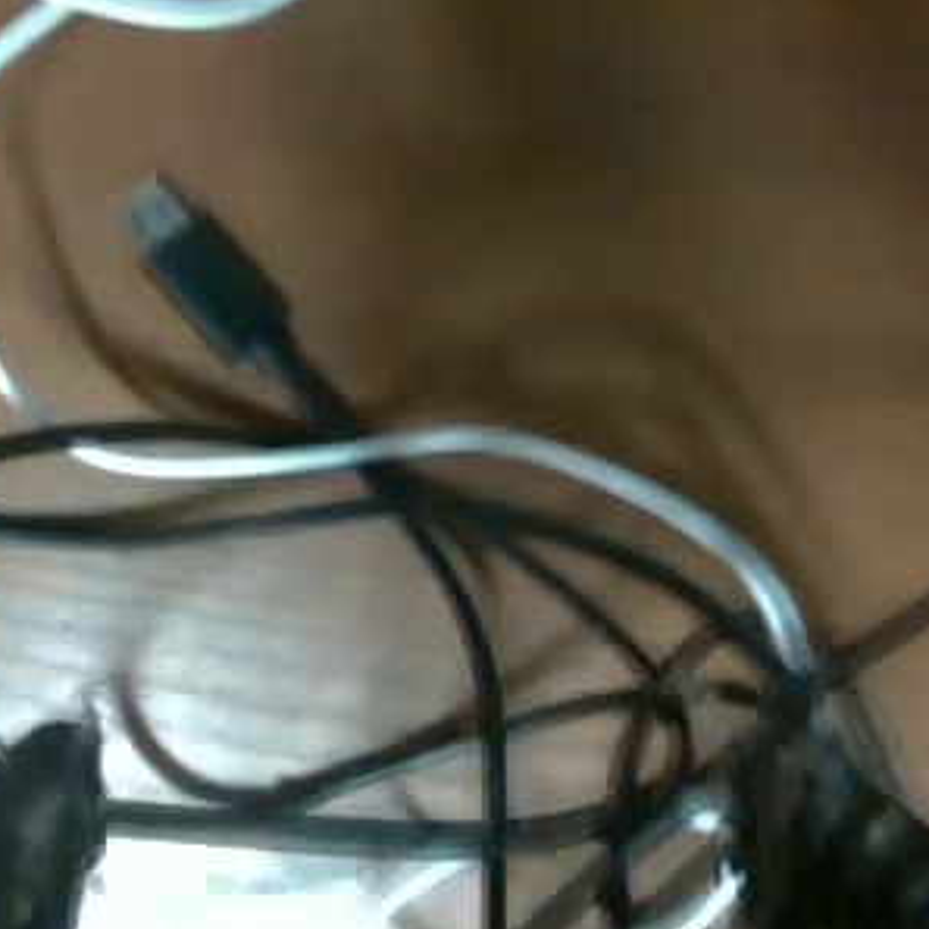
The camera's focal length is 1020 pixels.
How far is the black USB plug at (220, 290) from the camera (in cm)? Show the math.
Actual size ≈ 4.1 cm
Opposite edges: (133, 203), (279, 349)
Apparent size = √((279 - 133)² + (349 - 203)²) = 206 px
Depth = focal length × actual size / apparent size = 1020 × 4.1 / 206 = 20.3 cm
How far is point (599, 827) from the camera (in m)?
0.214
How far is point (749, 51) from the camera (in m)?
0.210
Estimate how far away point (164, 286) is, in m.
0.202
